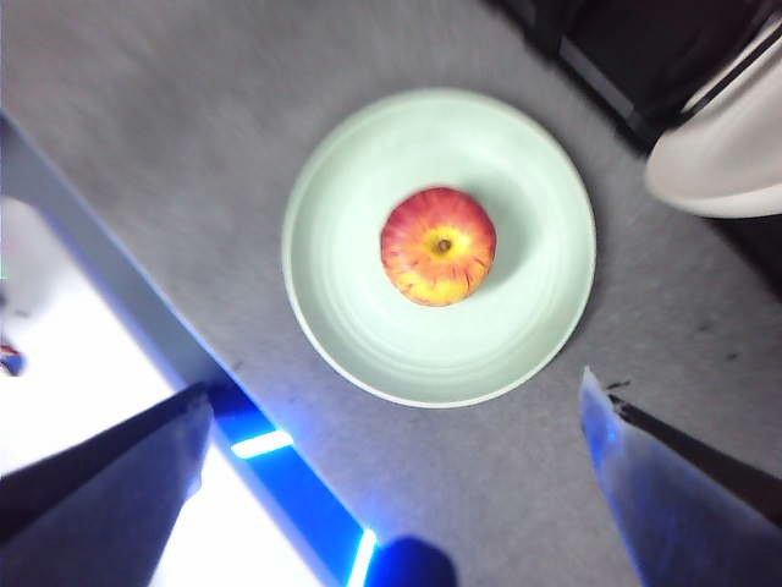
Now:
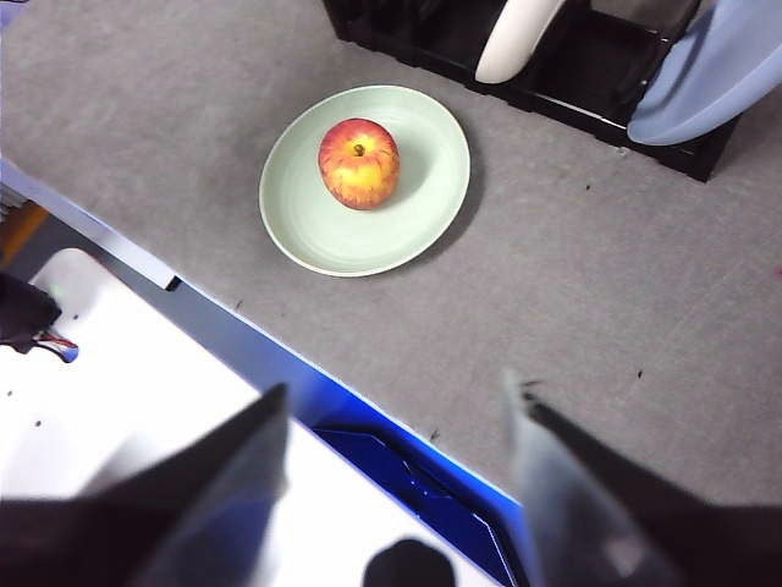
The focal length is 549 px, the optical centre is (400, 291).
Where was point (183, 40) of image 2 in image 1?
out of view
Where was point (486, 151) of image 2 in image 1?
[614, 252]
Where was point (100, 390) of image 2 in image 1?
[52, 426]
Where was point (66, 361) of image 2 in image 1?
[12, 373]
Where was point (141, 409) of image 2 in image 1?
hidden
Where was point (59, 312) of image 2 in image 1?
[6, 300]
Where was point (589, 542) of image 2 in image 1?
on the gripper
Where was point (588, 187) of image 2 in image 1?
[731, 357]
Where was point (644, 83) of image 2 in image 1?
out of view
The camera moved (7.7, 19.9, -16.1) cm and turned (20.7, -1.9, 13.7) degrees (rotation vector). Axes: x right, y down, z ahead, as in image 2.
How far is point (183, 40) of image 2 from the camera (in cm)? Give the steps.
Match in image 1: out of view, so can't triangulate
Depth by eye ~ 64.6 cm
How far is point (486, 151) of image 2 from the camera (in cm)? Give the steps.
Match in image 1: (614, 252)
Lens distortion: small
Corrected for the turn = (614, 252) rotated by (-20.7, 1.9, -13.7) degrees = (649, 399)
Disparity in y = 399 - 151 = 248 px
Pixels from centre = 399 - 291 = 108 px
Depth = (focal length * move down - pixels from centre * move ahead) / disparity = (549 * 19.9 - 108 * (-16.1)) / 248 = (10925.1 - (-1738.8)) / 248 = 12663.9 / 248 = 51.1 cm
